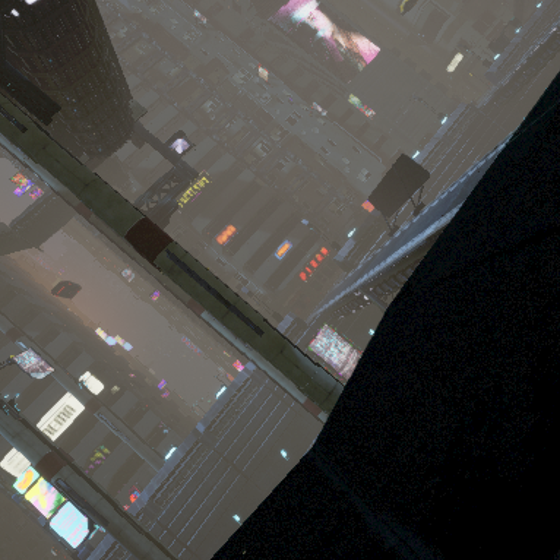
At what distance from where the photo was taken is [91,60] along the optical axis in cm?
2042

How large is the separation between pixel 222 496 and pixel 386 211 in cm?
2525

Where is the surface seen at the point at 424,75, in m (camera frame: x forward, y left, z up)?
(63.80, -21.48, 30.41)

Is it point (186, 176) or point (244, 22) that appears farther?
point (244, 22)

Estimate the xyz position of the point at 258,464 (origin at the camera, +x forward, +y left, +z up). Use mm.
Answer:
(39940, 1434, -14074)

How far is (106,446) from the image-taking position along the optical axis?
5164 cm

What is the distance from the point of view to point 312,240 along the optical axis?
5380 centimetres

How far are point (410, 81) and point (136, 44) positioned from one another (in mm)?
36823

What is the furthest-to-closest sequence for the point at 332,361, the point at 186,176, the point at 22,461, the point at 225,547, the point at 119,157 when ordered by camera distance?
the point at 119,157, the point at 22,461, the point at 332,361, the point at 186,176, the point at 225,547

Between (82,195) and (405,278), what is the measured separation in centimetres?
1501

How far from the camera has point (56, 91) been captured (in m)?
20.4

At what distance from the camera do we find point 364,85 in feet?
195

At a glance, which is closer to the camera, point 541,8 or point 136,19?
point 541,8

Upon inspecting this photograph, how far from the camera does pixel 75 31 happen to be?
18210mm

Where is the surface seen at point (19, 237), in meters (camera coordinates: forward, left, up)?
(46.38, 23.98, 4.41)

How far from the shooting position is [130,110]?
2816 centimetres

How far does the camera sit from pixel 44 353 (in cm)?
4370

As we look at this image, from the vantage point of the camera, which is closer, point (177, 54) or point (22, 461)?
point (22, 461)

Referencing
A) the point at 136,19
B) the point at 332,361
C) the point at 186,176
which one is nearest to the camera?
the point at 186,176

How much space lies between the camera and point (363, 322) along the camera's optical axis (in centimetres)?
4250

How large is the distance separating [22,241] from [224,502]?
3088cm

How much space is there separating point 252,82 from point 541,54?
35.3 meters

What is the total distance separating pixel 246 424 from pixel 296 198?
2736 centimetres
